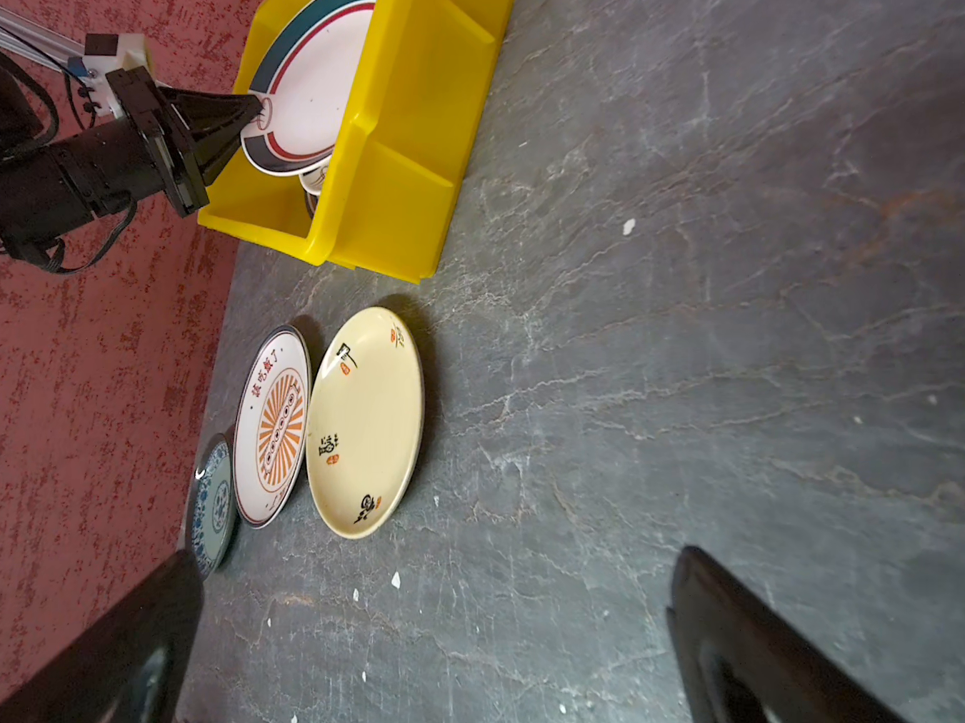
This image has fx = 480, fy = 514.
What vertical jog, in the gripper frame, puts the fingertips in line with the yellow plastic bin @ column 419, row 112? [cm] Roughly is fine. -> Up: 5 cm.
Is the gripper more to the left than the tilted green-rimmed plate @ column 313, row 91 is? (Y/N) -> N.
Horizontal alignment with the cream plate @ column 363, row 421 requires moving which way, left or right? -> Left.
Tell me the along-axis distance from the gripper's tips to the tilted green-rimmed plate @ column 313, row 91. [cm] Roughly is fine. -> 38 cm.
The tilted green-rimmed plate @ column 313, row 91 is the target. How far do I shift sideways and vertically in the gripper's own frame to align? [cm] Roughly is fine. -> Left: 9 cm, up: 6 cm.
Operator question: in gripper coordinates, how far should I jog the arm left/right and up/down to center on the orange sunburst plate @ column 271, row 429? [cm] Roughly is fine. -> Left: 15 cm, down: 24 cm.
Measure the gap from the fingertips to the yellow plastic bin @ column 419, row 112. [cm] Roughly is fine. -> 26 cm.
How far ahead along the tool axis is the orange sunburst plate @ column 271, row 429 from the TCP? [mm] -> 327 mm.
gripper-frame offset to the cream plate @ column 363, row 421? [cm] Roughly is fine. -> Left: 5 cm, down: 15 cm, forward: 23 cm.
